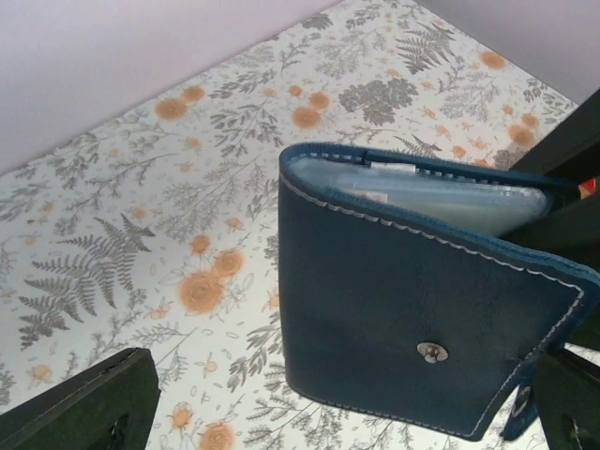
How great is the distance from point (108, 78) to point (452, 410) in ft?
1.72

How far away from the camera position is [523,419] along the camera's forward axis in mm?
112

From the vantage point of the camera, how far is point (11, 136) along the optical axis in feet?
1.55

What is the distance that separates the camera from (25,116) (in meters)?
0.47

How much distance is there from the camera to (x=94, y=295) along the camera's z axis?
1.395 feet

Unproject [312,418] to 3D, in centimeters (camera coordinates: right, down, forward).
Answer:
(1.2, 18.0, 37.8)

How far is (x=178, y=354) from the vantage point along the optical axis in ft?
1.31

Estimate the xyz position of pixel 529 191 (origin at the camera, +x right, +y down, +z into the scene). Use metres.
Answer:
(0.057, -0.008, 0.096)

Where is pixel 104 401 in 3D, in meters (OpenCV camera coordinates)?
(-0.036, 0.033, 0.080)

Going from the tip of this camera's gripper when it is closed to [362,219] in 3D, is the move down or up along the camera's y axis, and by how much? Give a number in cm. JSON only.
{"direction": "up", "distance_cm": 3.5}

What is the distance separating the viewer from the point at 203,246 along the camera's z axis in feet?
1.51

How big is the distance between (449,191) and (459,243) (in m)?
0.02

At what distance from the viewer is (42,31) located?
16.54 inches

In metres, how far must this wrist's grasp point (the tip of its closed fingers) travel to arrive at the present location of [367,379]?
0.04

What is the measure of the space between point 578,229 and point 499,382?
47 millimetres

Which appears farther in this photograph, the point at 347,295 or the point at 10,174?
the point at 10,174

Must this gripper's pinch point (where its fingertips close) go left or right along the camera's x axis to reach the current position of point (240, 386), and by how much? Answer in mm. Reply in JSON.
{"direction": "left", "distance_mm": 66}

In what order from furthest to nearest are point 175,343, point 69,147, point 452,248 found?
1. point 69,147
2. point 175,343
3. point 452,248

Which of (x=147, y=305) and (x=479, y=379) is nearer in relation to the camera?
(x=479, y=379)

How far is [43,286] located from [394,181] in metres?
0.44

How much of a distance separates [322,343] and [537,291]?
0.222 ft

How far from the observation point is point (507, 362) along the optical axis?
3.87 inches

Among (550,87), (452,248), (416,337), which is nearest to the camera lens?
(452,248)

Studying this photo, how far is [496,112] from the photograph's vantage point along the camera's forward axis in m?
0.60

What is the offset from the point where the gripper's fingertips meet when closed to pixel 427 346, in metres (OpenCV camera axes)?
(0.024, -0.001, 0.013)

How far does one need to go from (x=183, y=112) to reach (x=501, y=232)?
525mm

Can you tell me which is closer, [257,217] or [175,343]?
[175,343]
